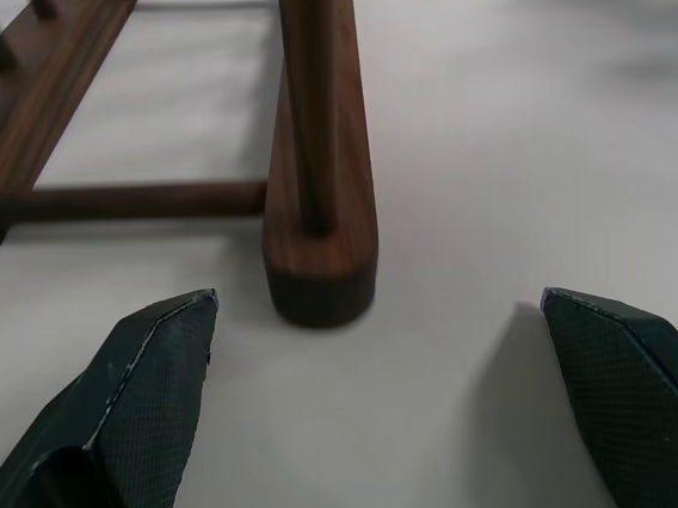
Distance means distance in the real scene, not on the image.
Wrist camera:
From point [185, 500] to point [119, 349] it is 28 millimetres.
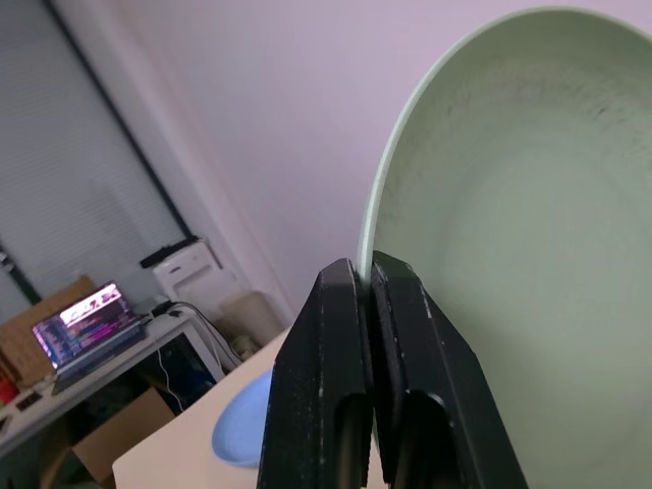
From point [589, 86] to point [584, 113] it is 10 millimetres.
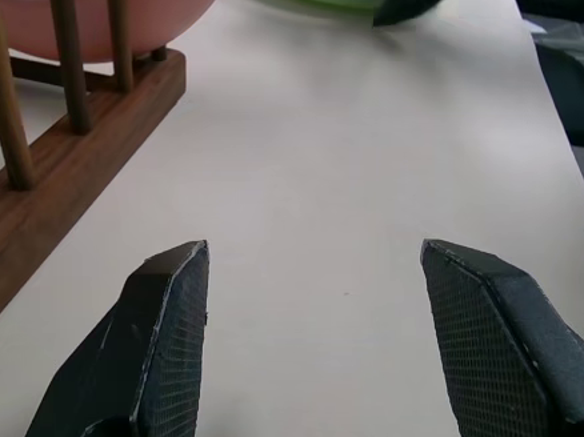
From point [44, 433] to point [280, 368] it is 95 millimetres.
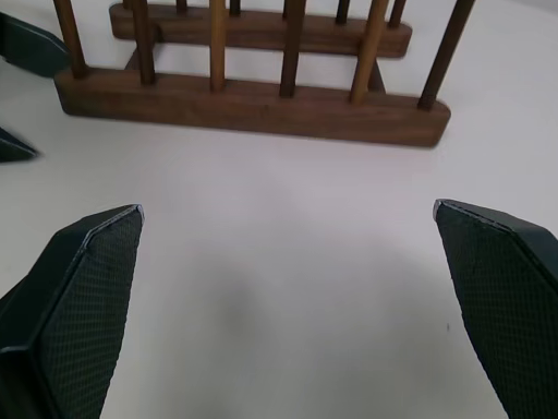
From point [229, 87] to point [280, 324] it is 134 millimetres.
